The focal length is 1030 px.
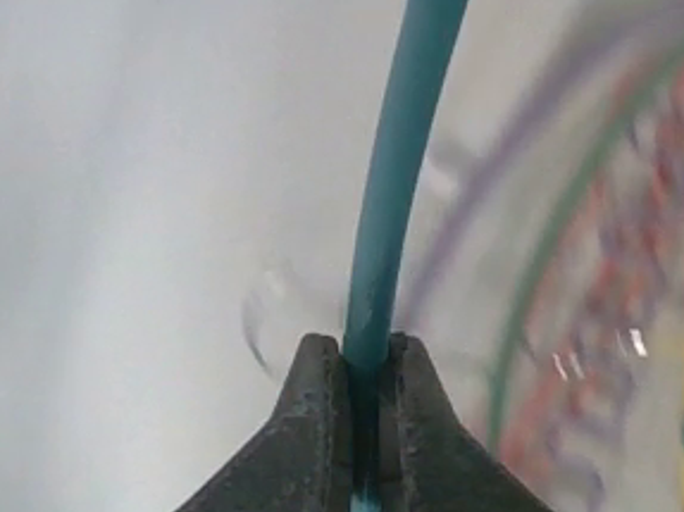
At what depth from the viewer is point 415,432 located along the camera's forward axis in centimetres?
10.5

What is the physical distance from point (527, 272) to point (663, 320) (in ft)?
0.23

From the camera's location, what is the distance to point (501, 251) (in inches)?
19.59

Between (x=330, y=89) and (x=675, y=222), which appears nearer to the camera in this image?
(x=675, y=222)

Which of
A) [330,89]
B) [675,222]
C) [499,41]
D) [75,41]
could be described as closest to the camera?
[675,222]

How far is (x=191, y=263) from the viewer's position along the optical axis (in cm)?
62.4

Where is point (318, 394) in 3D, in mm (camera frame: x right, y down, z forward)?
(-3, 15, 116)

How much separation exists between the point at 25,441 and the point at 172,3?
30.7 cm

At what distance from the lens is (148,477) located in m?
0.62

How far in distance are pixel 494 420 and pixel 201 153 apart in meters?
0.25

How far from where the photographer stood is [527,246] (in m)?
0.49

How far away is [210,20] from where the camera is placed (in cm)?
64.0

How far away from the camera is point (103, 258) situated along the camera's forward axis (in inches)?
26.47

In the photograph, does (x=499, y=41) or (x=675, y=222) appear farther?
(x=499, y=41)

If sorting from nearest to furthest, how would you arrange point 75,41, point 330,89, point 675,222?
1. point 675,222
2. point 330,89
3. point 75,41

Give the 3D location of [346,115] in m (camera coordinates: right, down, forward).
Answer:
(0.003, -0.077, 0.565)

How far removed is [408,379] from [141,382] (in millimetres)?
535

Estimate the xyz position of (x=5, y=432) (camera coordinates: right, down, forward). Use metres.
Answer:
(-0.228, 0.120, 0.711)

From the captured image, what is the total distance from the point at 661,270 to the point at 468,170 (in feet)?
0.37

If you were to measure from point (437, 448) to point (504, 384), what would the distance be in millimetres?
397

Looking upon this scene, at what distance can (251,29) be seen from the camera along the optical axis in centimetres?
61.7

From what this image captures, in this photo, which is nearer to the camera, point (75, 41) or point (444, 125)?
point (444, 125)

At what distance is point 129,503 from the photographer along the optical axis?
0.63 meters
